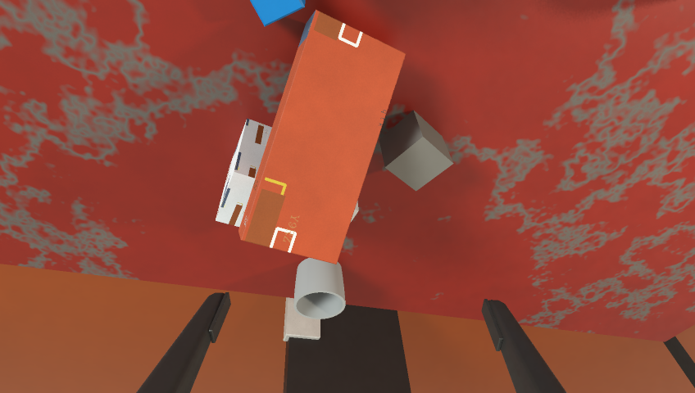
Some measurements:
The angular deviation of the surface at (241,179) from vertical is 90°.
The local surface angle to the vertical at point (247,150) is 0°.
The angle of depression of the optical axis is 47°.
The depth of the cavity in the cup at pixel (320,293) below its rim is 41 millimetres.
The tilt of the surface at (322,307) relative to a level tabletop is 89°.
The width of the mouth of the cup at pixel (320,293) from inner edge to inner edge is 48 millimetres.
